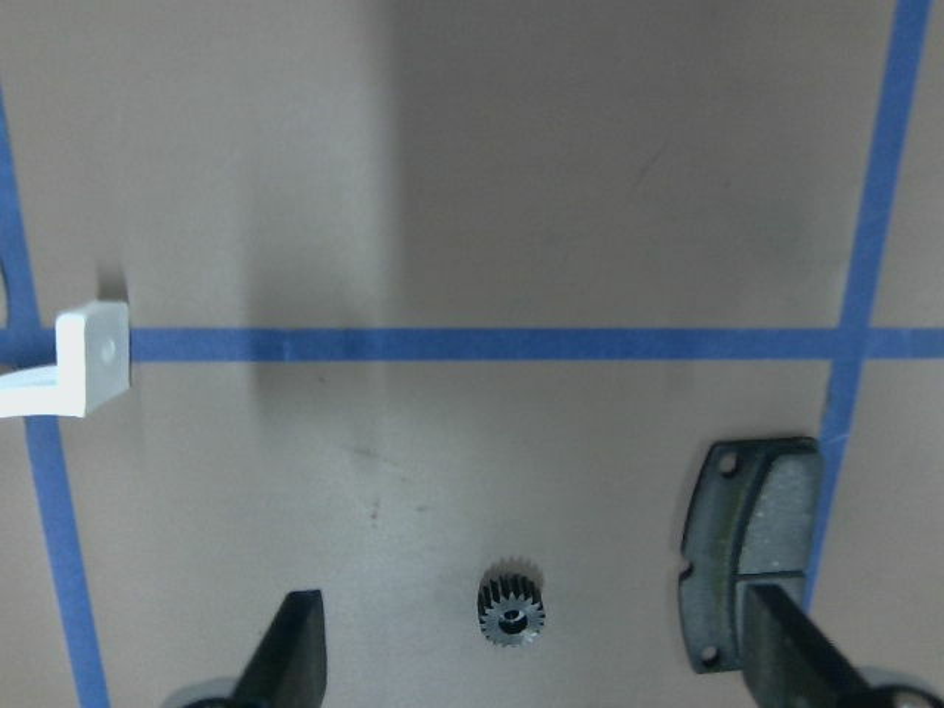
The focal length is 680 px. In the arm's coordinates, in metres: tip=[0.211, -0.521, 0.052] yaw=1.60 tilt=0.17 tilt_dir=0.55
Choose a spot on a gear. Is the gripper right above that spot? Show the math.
Gear: pixel (512, 605)
Spot straight below the gripper: (499, 489)
Offset right in the image ~ 0.002 m
Offset up in the image ~ -0.036 m
Image right, in the arm's axes = (cos(yaw), sin(yaw)) = (cos(1.60), sin(1.60)) = (-0.029, 1.000)
Image up, in the arm's axes = (-sin(yaw), cos(yaw)) = (-1.000, -0.029)
Move = offset right * image right + offset up * image up = 0.002 * (-0.029, 1.000) + (-0.036) * (-1.000, -0.029) = (0.036, 0.003) m
Goal = tip + move = (0.211, -0.521) + (0.036, 0.003) = (0.247, -0.518) m
Distance to move = sqrt(0.036**2 + 0.003**2) = 0.036 m
Lined up (within 0.02 m)? 0.036 >= 0.02, so no
